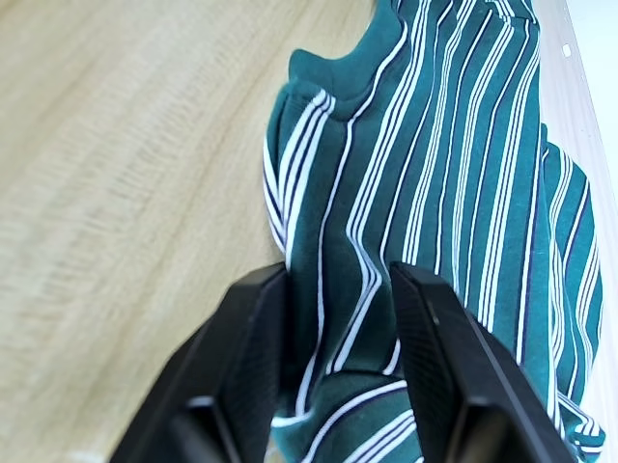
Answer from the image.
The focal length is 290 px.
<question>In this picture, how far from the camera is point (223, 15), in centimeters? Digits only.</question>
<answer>11.1</answer>
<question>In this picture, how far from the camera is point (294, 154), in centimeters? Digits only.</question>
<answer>10.2</answer>
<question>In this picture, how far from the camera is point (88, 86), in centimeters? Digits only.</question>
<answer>8.5</answer>
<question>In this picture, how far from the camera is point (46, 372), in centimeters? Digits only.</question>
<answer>7.0</answer>
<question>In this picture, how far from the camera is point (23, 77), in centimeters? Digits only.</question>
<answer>7.6</answer>
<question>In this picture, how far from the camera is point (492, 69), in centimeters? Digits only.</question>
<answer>20.6</answer>
